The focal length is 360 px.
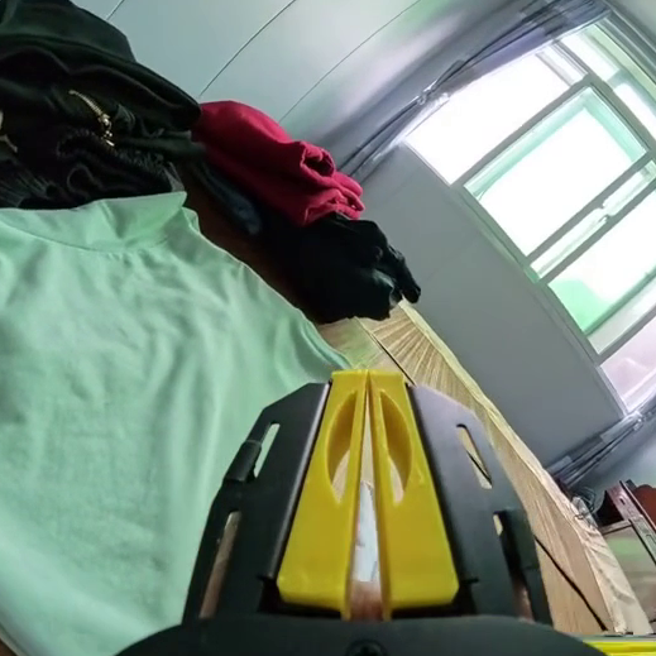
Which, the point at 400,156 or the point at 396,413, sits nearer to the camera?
the point at 396,413

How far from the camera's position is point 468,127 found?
2400mm

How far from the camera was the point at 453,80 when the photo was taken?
228.8 centimetres

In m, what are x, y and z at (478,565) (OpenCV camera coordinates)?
(0.029, 0.046, 0.055)

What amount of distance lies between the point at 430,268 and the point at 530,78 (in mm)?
1841

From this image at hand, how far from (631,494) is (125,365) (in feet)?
9.036

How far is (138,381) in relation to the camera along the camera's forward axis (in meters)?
0.242

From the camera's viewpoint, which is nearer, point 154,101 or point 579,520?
point 154,101

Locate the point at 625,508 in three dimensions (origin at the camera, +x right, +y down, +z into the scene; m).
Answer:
(1.867, 1.081, 1.545)

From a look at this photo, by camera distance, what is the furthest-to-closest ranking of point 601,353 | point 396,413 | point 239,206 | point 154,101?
point 601,353 > point 239,206 > point 154,101 > point 396,413

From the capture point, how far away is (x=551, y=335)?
227.5 cm

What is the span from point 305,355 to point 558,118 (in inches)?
119.50

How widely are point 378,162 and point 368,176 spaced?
0.128 meters

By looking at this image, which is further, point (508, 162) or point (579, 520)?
point (508, 162)

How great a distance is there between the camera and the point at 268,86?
175.3 cm

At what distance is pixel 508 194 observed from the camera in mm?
2371

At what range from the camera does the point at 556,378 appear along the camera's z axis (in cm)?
228.0

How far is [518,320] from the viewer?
2.338 meters

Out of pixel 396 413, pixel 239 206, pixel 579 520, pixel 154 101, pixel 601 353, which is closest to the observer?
pixel 396 413

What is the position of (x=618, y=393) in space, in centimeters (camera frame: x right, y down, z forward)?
(233.3, 45.6, 223.6)

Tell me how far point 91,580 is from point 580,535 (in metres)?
2.005

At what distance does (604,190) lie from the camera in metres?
2.095

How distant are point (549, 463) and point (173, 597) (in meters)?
2.965
